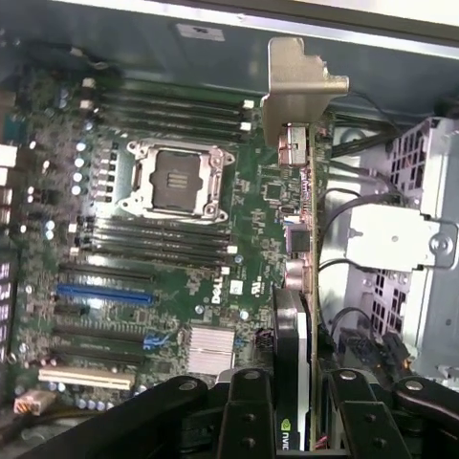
1. Longest side of the metal bracket at (404, 241) — how long?
8.3cm
